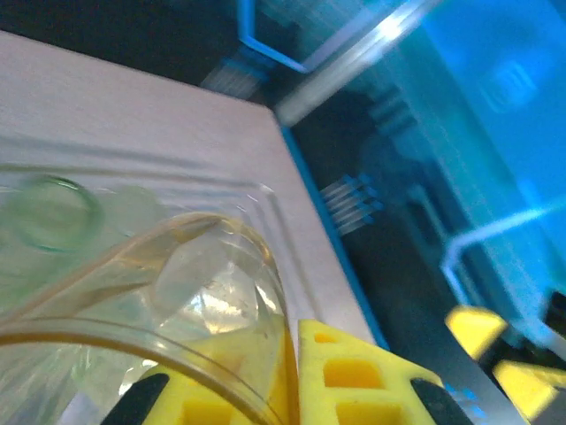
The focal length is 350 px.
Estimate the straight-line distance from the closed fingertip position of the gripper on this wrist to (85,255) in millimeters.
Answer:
229

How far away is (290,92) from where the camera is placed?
90.9 cm

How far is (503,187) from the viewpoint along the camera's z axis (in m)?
0.687

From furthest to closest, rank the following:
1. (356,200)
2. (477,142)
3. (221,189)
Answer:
(356,200)
(477,142)
(221,189)

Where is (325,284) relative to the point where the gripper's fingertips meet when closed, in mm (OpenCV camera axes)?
(92, 126, 668)

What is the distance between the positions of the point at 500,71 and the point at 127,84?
0.711 metres

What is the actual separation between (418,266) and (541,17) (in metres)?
0.541

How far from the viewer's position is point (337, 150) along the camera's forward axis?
35.61 inches

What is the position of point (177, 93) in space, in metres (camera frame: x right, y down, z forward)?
(-0.210, -0.236, 0.682)

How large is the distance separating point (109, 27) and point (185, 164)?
238mm

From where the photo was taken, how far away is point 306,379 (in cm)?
6.1

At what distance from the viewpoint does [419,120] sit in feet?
2.554

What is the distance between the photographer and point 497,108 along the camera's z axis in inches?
27.05

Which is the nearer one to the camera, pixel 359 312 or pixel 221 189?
pixel 221 189

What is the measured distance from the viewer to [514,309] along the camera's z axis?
0.687 m

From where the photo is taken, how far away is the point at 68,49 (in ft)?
1.746

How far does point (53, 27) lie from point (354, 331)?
2.522 ft

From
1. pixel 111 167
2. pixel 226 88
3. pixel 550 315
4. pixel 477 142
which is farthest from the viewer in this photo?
pixel 226 88

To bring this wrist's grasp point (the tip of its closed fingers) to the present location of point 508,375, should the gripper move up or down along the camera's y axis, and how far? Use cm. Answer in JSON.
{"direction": "down", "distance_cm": 11.2}

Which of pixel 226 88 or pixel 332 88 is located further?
pixel 332 88

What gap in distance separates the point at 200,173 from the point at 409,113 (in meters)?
0.495

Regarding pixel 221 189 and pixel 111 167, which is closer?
pixel 111 167

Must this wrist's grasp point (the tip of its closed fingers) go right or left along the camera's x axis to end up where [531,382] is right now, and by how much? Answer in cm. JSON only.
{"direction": "right", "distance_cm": 21.0}

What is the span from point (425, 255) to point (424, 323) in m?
0.160

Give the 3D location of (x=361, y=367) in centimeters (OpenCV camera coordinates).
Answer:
(1.6, 3.1, 6.9)

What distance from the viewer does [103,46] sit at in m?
0.554

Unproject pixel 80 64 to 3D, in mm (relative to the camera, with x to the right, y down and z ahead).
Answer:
(-319, -233, 538)
